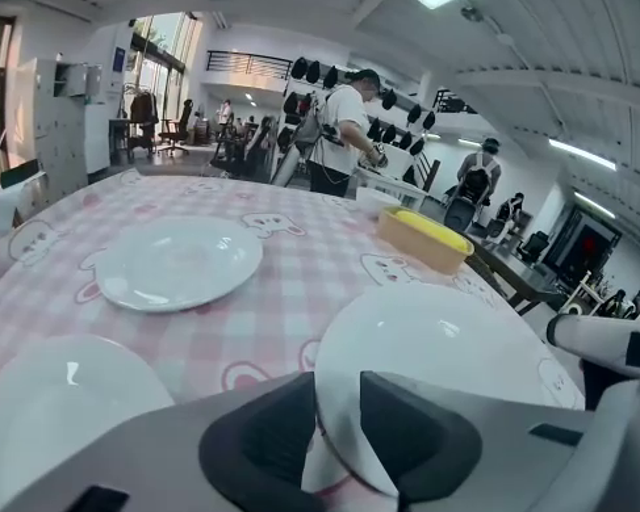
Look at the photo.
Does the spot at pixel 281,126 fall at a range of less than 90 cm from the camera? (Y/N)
N
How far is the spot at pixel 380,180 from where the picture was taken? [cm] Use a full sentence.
The distance from the camera to the spot at pixel 380,180 is 149.2 cm.
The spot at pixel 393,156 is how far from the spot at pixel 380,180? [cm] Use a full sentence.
The distance from the spot at pixel 380,180 to the spot at pixel 393,156 is 37.0 cm.
